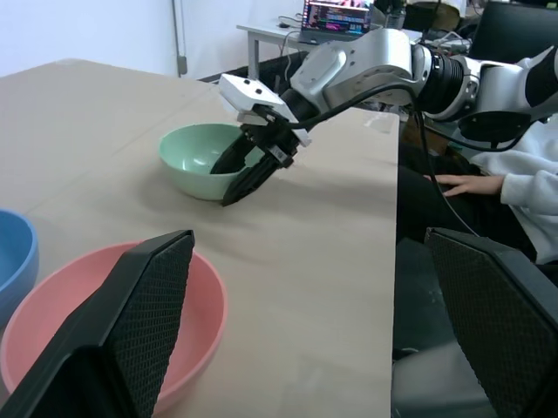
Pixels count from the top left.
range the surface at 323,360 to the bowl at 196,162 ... 11.8 inches
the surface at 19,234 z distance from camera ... 11.5 inches
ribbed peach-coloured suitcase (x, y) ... Can't see any ribbed peach-coloured suitcase
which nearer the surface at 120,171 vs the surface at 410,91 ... The surface at 410,91
